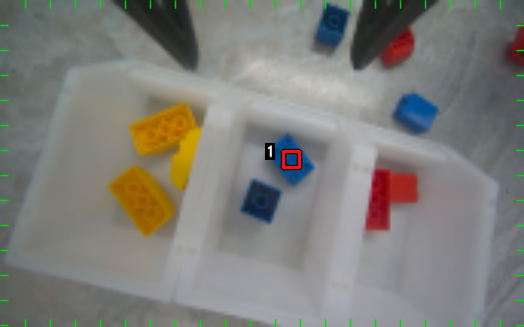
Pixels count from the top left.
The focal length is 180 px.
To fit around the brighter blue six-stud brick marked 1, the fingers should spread 3.1 cm.
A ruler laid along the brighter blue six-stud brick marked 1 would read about 4.8 cm.
